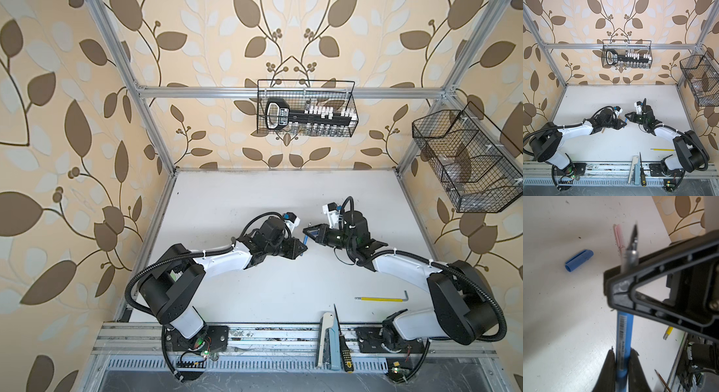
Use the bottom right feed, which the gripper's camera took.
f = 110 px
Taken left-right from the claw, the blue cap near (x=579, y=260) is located 2.8 in to the left.
